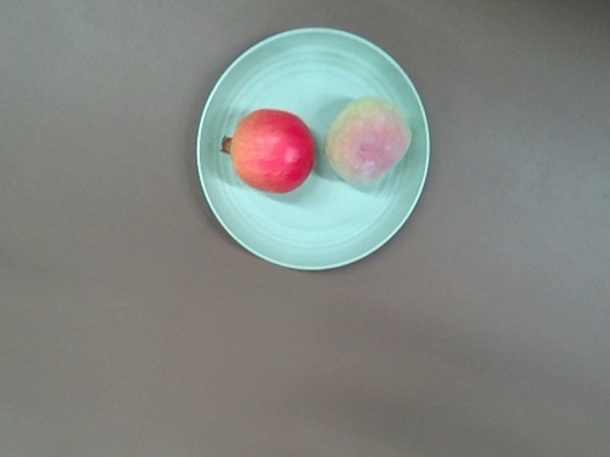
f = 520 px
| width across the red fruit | 7.8cm. |
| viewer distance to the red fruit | 44.6cm. |
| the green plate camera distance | 54.3cm. |
